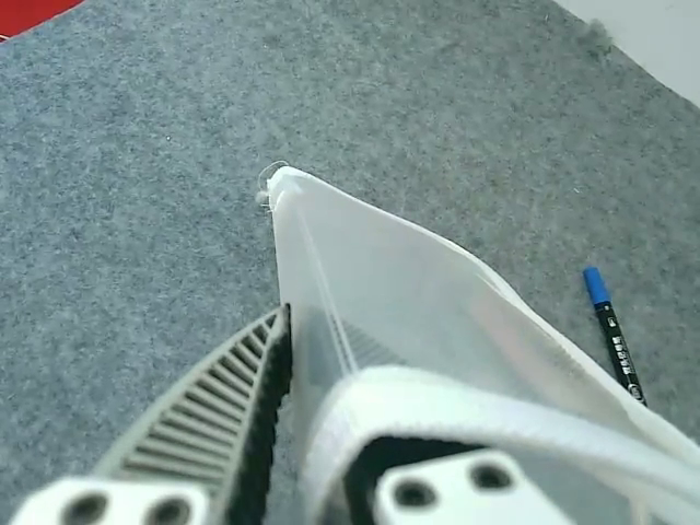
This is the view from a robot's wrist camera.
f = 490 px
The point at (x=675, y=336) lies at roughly 34.0 centimetres from the camera.
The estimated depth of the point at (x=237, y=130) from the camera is 36.9 centimetres.
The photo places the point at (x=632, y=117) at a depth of 41.5 centimetres.
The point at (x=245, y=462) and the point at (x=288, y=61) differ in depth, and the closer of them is the point at (x=245, y=462).
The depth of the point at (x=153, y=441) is 8.9 centimetres.
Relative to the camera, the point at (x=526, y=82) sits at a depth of 41.7 centimetres.
